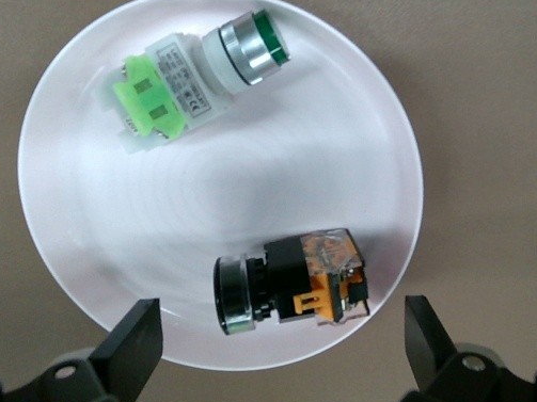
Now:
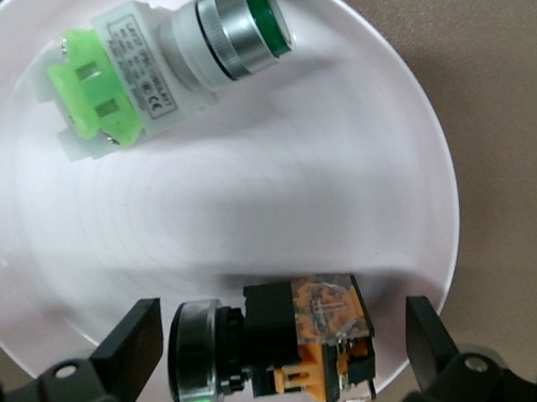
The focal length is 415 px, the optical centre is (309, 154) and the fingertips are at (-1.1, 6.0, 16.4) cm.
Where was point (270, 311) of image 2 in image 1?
[286, 257]
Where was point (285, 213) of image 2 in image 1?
[292, 184]
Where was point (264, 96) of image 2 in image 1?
[271, 95]
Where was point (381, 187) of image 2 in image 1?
[363, 159]
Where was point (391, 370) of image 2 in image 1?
[381, 298]
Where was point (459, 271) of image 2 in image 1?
[426, 220]
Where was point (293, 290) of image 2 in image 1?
[302, 242]
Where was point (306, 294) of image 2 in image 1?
[313, 244]
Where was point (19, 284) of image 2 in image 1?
[81, 250]
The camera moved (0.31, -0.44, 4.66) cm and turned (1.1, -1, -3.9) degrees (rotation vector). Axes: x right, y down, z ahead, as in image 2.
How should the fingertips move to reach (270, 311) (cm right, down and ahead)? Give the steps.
In image 1: (286, 257)
Lens distortion: small
Without the rotation = (286, 257) rotated by (-1.1, 1, 3.9) degrees = (286, 264)
Parallax in y = 264 − 311 = -47 px
Pixels from centre = 264 − 154 = 110 px
Depth = (focal length × move down − pixels from centre × move ahead) / parallax = (415 × (-0.44) − 110 × 4.66) / (-47) = (-182.6 − 512.6) / (-47) = -695.2 / (-47) = 14.8 cm
Right of the camera = (x − centre x) × depth / focal length = (270 − 309) × 14.8 / 415 = -1.4 cm
Down from the camera = (y − centre y) × depth / focal length = (311 − 154) × 14.8 / 415 = 5.6 cm
From the fingertips = (right, down, depth) − fingertips = (-1.4, 5.6, 14.8) − (-1.1, 6.0, 16.4) = (-0.3, -0.4, -1.6) cm
Would closing now pinch that exact spot? yes
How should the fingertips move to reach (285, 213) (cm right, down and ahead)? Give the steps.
In image 1: (292, 184)
Lens distortion: small
Without the rotation = (292, 184) rotated by (-1.1, 1, 3.9) degrees = (297, 191)
Parallax in y = 191 − 213 = -22 px
Pixels from centre = 191 − 154 = 37 px
Depth = (focal length × move down − pixels from centre × move ahead) / parallax = (415 × (-0.44) − 37 × 4.66) / (-22) = (-182.6 − 172.42) / (-22) = -355.02 / (-22) = 16.1 cm
Right of the camera = (x − centre x) × depth / focal length = (285 − 309) × 16.1 / 415 = -0.9 cm
Down from the camera = (y − centre y) × depth / focal length = (213 − 154) × 16.1 / 415 = 2.3 cm
From the fingertips = (right, down, depth) − fingertips = (-0.9, 2.3, 16.1) − (-1.1, 6.0, 16.4) = (0.2, -3.7, -0.3) cm
Would closing now pinch that exact spot? no
